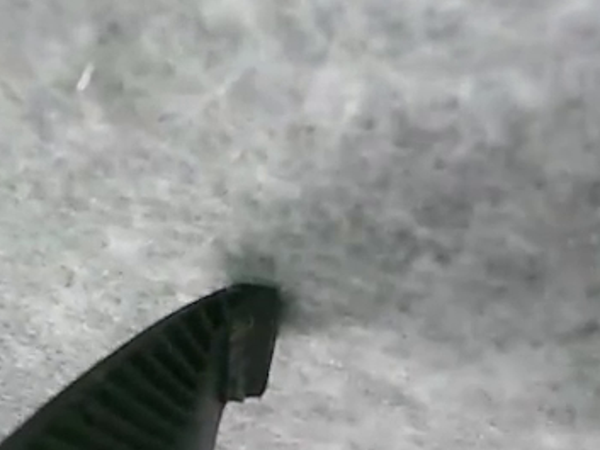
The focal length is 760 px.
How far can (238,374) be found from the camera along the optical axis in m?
0.11

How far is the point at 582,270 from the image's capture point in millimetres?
91

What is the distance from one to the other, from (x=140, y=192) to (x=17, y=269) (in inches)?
1.31

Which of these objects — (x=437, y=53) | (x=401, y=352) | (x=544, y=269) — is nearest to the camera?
(x=437, y=53)

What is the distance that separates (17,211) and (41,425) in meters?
0.03

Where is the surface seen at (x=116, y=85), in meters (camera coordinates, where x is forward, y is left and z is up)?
(0.085, 0.020, 0.015)

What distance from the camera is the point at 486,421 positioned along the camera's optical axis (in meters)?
0.12

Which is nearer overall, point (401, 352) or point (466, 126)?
point (466, 126)

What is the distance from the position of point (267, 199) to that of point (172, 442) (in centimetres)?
3.1

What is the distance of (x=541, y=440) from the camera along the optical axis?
12.5 cm

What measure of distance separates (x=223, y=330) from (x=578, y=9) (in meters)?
0.06

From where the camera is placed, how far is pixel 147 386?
3.84 inches

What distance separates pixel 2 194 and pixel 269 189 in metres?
0.04

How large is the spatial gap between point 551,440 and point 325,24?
0.274ft

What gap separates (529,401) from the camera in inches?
4.60

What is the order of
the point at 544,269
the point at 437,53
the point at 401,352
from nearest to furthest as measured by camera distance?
the point at 437,53
the point at 544,269
the point at 401,352

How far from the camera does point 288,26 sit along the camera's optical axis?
73 millimetres

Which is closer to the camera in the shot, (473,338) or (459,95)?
(459,95)

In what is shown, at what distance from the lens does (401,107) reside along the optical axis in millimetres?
78

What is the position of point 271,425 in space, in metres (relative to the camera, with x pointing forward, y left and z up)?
(0.143, 0.005, -0.036)

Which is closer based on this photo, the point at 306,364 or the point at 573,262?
the point at 573,262

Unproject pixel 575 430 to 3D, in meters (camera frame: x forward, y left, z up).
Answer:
(0.120, -0.042, -0.032)

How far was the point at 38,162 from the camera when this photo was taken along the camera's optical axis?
0.322ft
